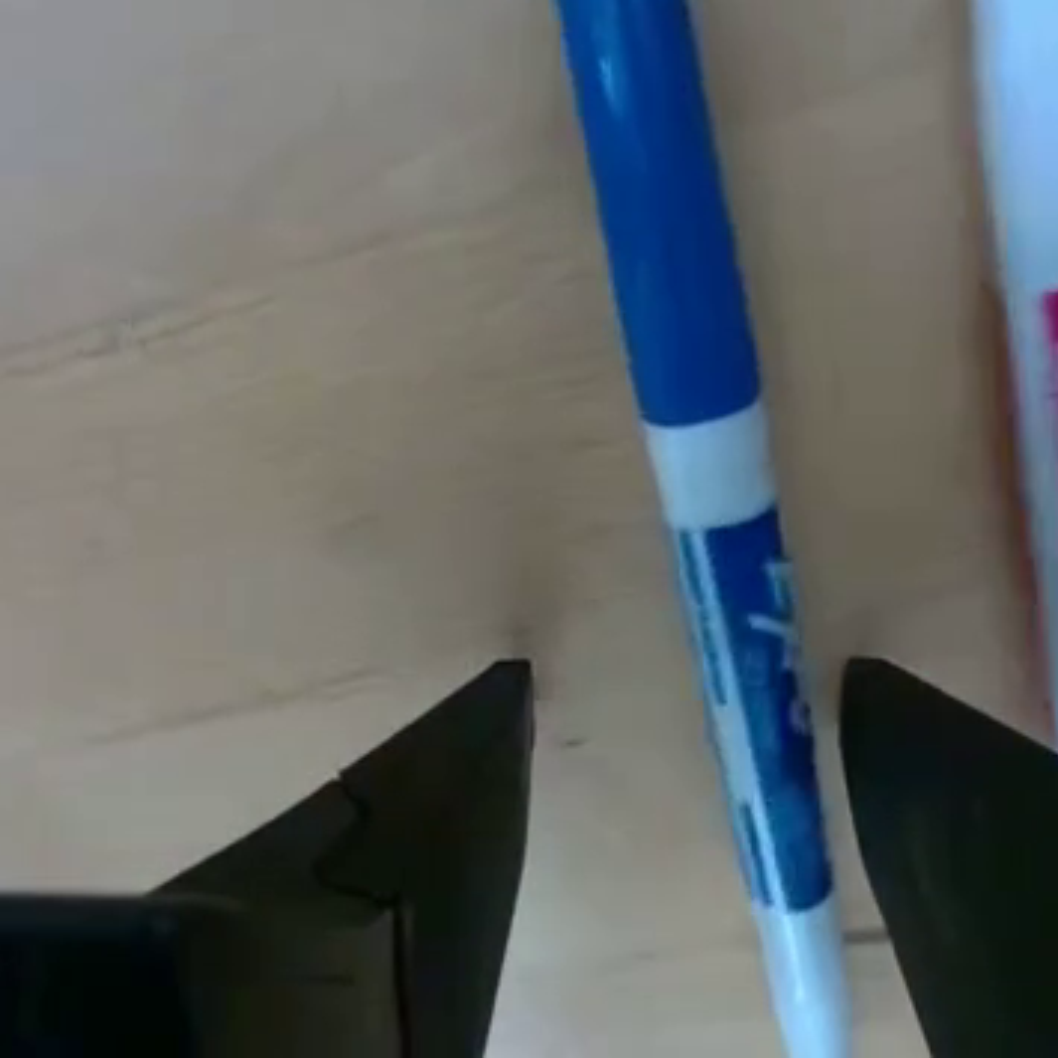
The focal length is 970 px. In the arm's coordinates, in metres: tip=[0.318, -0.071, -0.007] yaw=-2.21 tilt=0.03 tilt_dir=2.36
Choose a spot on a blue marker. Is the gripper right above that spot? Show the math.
Blue marker: pixel (630, 78)
Spot straight below the gripper: (658, 699)
Offset right in the image ≈ -0.004 m
Offset up in the image ≈ 0.063 m
Image right, in the arm's axes = (cos(yaw), sin(yaw)) = (cos(-2.21), sin(-2.21)) = (-0.597, -0.803)
Image up, in the arm's axes = (-sin(yaw), cos(yaw)) = (0.803, -0.597)
Move = offset right × image right + offset up × image up = -0.004 × (-0.597, -0.803) + 0.063 × (0.803, -0.597) = (0.053, -0.034) m
New position = tip + move = (0.318, -0.071) + (0.053, -0.034) = (0.371, -0.105) m
Length of the move = √(0.053² + (-0.034)²) = 0.063 m
Lined up (within 0.02 m)? 0.063 ≥ 0.02, so no
